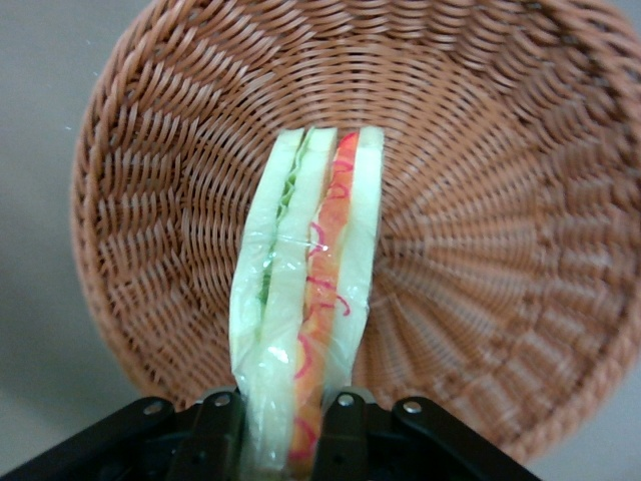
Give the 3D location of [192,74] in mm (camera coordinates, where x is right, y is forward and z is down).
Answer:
(-67, 198, -88)

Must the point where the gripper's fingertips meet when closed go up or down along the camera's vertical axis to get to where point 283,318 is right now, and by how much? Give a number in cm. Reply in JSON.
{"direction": "up", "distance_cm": 2.8}

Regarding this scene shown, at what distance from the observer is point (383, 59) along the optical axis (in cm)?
20.7

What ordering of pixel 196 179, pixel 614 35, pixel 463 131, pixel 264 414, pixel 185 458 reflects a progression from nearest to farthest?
1. pixel 185 458
2. pixel 264 414
3. pixel 614 35
4. pixel 463 131
5. pixel 196 179

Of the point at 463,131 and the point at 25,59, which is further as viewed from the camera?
the point at 25,59

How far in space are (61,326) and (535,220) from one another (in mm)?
323

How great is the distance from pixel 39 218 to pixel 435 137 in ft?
0.856

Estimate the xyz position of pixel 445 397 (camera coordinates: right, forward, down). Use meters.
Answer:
(0.076, 0.241, 0.094)

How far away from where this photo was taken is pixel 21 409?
300 millimetres

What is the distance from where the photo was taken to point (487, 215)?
216 millimetres

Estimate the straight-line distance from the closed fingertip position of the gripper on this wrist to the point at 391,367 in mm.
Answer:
105

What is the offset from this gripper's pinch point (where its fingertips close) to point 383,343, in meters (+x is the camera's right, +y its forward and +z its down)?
(0.050, 0.082, 0.009)

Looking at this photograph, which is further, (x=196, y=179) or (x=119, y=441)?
(x=196, y=179)

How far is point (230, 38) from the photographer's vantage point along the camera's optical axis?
19.3 cm

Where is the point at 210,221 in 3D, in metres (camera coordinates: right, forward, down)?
(-0.068, 0.236, -0.014)

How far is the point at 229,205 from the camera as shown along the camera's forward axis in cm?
23.2

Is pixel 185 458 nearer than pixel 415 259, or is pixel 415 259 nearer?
pixel 185 458

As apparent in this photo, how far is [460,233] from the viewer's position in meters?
0.222

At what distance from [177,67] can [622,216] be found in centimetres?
22.6

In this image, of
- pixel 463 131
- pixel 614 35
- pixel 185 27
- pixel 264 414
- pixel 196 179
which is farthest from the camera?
pixel 196 179

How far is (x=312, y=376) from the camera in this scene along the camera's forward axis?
0.401 ft

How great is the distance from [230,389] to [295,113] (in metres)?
0.151

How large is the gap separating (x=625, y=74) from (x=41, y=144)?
31.8 cm

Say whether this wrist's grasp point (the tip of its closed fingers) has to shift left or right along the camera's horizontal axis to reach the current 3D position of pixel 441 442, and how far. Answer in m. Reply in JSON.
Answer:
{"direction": "right", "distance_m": 0.042}

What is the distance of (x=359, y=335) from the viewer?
13.4 cm

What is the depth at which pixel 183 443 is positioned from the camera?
9.1 cm

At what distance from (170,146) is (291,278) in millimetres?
131
